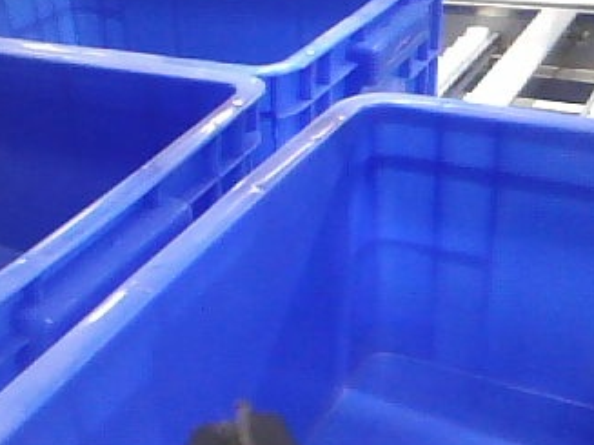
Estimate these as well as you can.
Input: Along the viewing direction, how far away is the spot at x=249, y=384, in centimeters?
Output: I'd estimate 39.8 centimeters.
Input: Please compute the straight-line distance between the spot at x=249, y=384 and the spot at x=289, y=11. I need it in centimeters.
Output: Approximately 50.3 centimeters.
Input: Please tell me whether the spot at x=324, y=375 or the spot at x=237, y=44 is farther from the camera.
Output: The spot at x=237, y=44 is the farther one.
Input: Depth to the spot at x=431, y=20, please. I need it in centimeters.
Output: It's roughly 73.1 centimeters from the lens.
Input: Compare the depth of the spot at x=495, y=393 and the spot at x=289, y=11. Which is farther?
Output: My answer is the spot at x=289, y=11.
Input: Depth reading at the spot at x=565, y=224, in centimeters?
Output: 44.6 centimeters from the camera.
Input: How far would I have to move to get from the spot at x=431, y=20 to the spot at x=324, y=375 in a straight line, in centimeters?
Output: Around 36.0 centimeters.
